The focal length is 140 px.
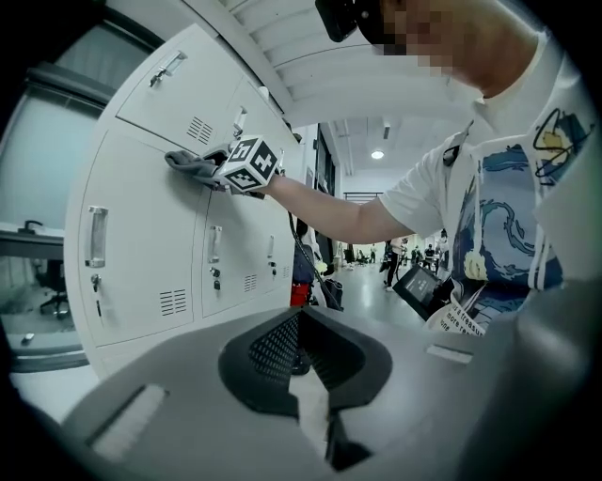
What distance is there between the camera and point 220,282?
1.272 feet

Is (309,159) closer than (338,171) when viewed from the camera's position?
Yes

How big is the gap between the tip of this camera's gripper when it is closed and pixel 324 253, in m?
1.548

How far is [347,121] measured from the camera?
135.99 inches

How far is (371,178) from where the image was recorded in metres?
5.281

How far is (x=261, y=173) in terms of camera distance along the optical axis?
23.0 centimetres

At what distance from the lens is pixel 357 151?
15.190ft

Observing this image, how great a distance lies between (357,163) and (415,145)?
92.50 inches

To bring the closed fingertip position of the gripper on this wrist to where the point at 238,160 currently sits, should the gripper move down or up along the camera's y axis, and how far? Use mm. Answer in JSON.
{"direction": "up", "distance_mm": 183}

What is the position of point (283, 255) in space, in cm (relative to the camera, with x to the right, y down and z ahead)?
(-9.2, 8.8, 73.9)

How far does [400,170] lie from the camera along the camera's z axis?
15.969 feet

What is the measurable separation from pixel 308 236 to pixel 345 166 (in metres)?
5.342

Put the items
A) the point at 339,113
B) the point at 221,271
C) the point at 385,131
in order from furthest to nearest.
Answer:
1. the point at 385,131
2. the point at 339,113
3. the point at 221,271

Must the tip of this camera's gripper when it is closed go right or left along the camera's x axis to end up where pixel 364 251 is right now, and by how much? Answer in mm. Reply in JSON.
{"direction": "right", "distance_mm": 2445}

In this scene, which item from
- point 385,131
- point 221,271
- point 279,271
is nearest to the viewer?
point 221,271

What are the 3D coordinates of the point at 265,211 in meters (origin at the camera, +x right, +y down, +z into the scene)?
(-0.147, -0.111, 0.576)

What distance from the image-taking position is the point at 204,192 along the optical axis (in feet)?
1.059

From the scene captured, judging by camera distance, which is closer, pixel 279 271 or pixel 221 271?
pixel 221 271

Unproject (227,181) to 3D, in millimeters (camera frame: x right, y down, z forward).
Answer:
(-145, -111, 250)

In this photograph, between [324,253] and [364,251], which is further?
[364,251]

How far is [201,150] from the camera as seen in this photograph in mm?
292

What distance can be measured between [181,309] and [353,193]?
6.124 m

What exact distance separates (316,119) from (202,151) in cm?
162.6

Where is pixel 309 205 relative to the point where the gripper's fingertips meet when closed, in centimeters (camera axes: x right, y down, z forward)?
(1.2, -12.7, 19.8)

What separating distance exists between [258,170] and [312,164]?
2356 mm

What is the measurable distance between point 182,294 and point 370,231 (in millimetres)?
472

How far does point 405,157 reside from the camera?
4236 millimetres
